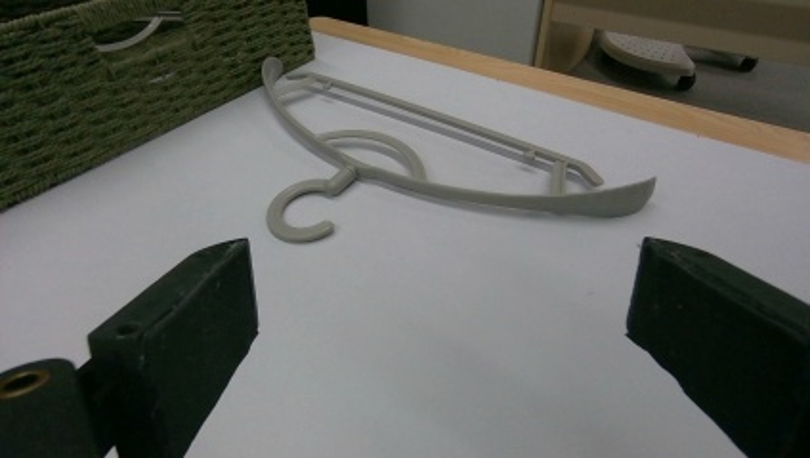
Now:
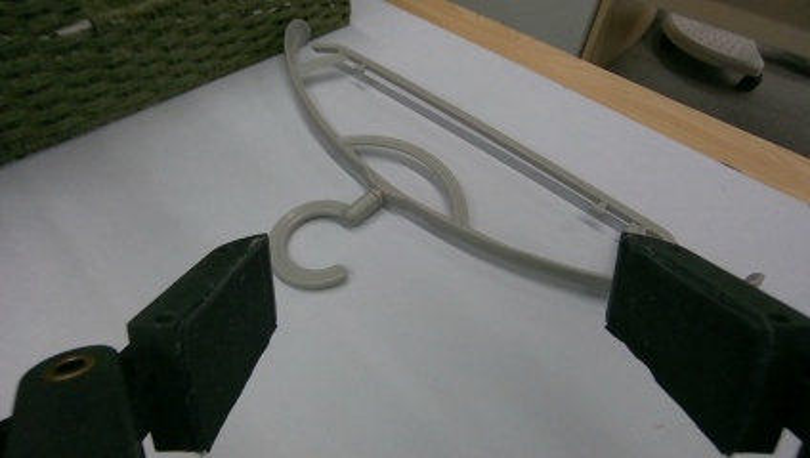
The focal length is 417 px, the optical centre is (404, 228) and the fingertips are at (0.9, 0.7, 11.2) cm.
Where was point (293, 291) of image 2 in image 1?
[289, 245]
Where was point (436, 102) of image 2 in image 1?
[394, 101]
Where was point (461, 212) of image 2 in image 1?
[420, 173]
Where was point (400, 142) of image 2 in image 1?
[365, 132]
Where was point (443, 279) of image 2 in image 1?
[411, 221]
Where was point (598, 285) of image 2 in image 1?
[533, 204]
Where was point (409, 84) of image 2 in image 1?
[370, 92]
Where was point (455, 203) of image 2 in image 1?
[415, 167]
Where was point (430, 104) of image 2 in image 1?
[389, 104]
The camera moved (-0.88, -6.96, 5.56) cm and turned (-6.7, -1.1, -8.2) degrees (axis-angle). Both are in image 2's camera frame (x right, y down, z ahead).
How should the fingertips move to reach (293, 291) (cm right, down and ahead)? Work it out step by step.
Same point in image 1: (289, 245)
Lens distortion: small
Corrected for the turn = (289, 245) rotated by (6.7, 1.1, 8.2) degrees = (299, 180)
Parallax in y = 180 − 291 = -111 px
Pixels from centre = 180 − 228 = -48 px
Depth = (focal length × move down − pixels from centre × move ahead) / parallax = (417 × (-6.96) − (-48) × 5.56) / (-111) = (-2902.32 − (-266.88)) / (-111) = -2635.44 / (-111) = 23.7 cm
Right of the camera = (x − centre x) × depth / focal length = (293 − 404) × 23.7 / 417 = -6.3 cm
Down from the camera = (y − centre y) × depth / focal length = (291 − 228) × 23.7 / 417 = 3.6 cm
From the fingertips = (right, down, depth) − fingertips = (-6.3, 3.6, 23.7) − (0.9, 0.7, 11.2) = (-7.2, 2.9, 12.5) cm
Between the fingers? no
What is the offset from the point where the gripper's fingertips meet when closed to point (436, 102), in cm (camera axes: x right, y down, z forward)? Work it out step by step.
Same point in image 1: (394, 101)
Lens distortion: small
Corrected for the turn = (394, 101) rotated by (6.7, 1.1, 8.2) degrees = (424, 46)
Parallax in y = 46 − 102 = -56 px
Pixels from centre = 46 − 228 = -182 px
Depth = (focal length × move down − pixels from centre × move ahead) / parallax = (417 × (-6.96) − (-182) × 5.56) / (-56) = (-2902.32 − (-1011.92)) / (-56) = -1890.4 / (-56) = 33.8 cm
Right of the camera = (x − centre x) × depth / focal length = (436 − 404) × 33.8 / 417 = 2.6 cm
Down from the camera = (y − centre y) × depth / focal length = (102 − 228) × 33.8 / 417 = -10.2 cm
From the fingertips = (right, down, depth) − fingertips = (2.6, -10.2, 33.8) − (0.9, 0.7, 11.2) = (1.7, -10.9, 22.6) cm
Between the fingers? no
